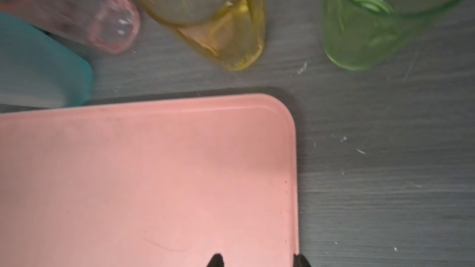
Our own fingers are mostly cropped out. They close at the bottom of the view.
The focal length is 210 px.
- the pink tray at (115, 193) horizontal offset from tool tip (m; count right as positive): -0.15
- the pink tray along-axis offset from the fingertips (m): 0.12
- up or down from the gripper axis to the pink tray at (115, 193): down
